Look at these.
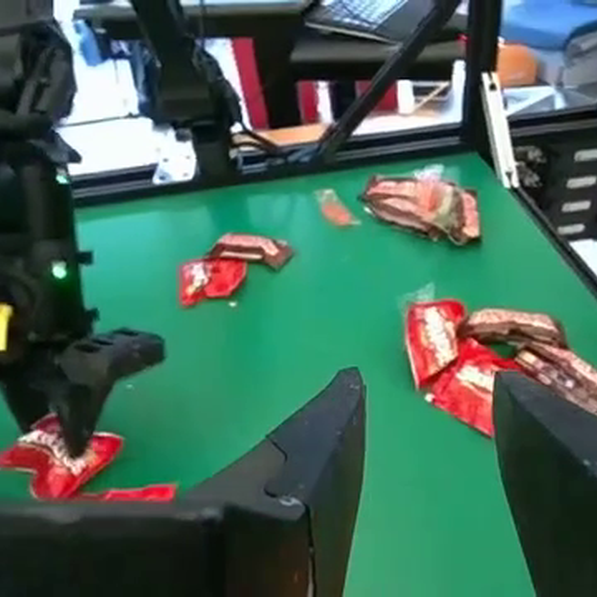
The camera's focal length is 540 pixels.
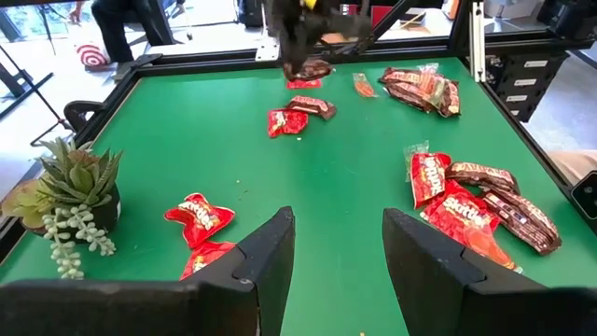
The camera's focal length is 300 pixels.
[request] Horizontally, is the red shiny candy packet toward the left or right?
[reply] Left
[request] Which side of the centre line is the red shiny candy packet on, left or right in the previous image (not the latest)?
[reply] Right
